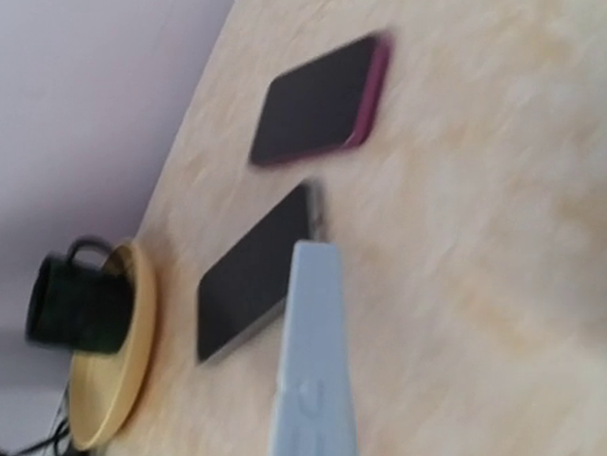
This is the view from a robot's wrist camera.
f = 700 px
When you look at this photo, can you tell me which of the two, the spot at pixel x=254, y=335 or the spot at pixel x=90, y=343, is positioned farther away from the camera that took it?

spot at pixel x=90, y=343

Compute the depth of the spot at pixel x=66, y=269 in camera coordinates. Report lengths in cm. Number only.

63.1

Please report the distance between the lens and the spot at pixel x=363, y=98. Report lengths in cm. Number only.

38.4

